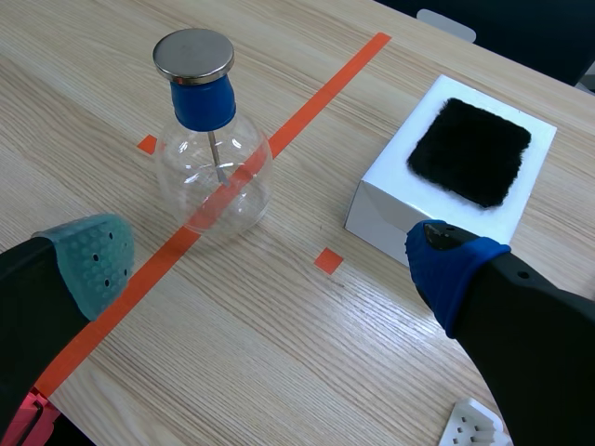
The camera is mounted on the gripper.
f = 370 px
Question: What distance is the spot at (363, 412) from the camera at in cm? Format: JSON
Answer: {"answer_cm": 26.5}

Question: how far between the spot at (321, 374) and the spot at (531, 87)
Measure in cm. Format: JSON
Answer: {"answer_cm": 44.0}

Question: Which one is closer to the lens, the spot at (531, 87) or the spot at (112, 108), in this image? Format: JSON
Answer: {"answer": "spot at (112, 108)"}

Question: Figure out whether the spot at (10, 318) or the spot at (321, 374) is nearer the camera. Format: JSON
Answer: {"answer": "spot at (10, 318)"}

